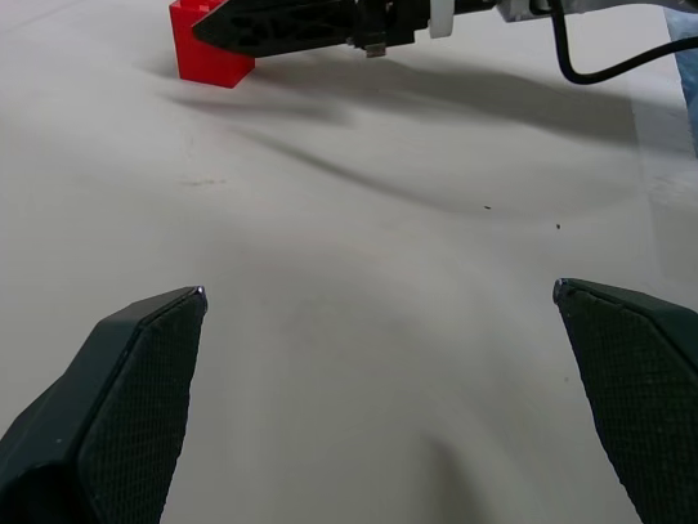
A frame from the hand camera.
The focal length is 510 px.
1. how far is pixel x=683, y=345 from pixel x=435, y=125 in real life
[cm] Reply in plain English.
Estimated: 19.4 cm.
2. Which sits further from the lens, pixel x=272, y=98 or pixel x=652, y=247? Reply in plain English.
Pixel x=272, y=98 sits farther back.
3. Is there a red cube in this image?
Yes
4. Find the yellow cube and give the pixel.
No yellow cube in view, so I can't say.
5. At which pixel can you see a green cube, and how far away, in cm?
No green cube in view, so I can't say.
